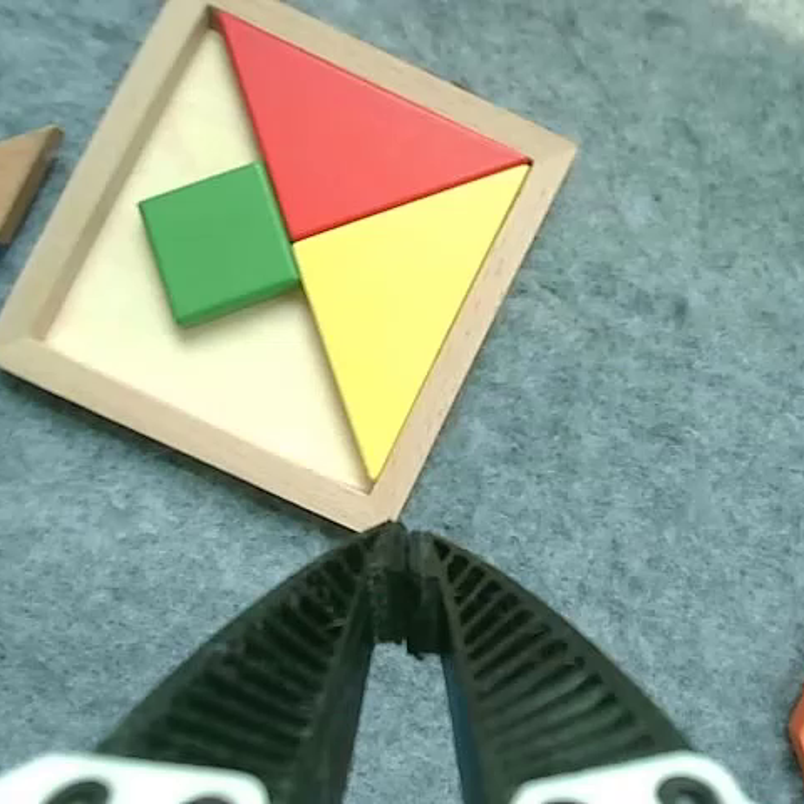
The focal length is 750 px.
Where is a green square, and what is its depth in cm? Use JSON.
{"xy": [215, 230], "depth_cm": 20.2}
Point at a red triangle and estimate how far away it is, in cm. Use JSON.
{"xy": [352, 151], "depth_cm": 20.6}
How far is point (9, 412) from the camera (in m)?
0.210
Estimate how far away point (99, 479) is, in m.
0.209
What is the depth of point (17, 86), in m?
0.214
